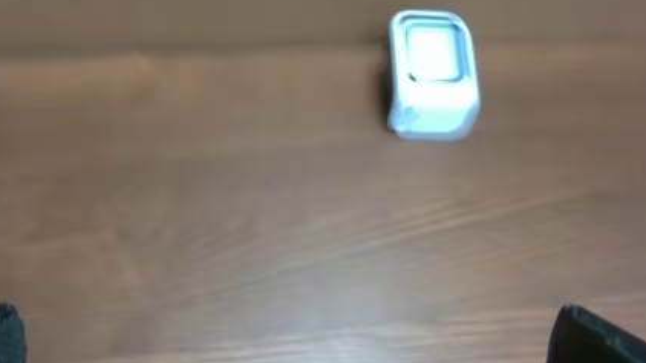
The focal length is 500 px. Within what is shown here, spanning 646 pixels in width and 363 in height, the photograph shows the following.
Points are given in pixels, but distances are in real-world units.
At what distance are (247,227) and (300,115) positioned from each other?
16.2 cm

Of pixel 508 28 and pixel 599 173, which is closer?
pixel 599 173

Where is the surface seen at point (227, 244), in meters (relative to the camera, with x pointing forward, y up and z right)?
(0.489, -0.062, -0.095)

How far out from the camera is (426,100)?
55.5cm

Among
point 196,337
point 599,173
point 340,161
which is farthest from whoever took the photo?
point 599,173

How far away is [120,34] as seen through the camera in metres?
0.59

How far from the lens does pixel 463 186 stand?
570 mm

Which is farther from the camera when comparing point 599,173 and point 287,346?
point 599,173

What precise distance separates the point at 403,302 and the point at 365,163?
0.16m

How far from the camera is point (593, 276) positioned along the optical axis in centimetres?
53.3

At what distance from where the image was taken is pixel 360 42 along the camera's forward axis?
676 mm

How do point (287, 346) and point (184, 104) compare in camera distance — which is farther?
point (184, 104)

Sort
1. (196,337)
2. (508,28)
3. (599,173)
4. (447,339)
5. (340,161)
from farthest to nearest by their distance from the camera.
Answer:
(508,28) > (599,173) > (340,161) > (447,339) > (196,337)

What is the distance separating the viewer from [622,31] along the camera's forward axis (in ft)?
2.47

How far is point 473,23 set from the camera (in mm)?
686

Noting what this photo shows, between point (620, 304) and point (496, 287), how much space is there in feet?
0.41

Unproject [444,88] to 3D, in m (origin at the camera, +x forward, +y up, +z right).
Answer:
(0.559, 0.104, 0.134)

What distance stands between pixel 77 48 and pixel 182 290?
0.35 meters

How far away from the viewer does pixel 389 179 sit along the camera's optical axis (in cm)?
56.1

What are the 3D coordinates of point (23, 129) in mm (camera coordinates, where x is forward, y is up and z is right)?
(525, 58, -335)

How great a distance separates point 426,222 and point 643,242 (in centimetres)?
23.8

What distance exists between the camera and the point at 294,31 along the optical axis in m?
0.64

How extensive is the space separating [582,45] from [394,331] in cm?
52.8
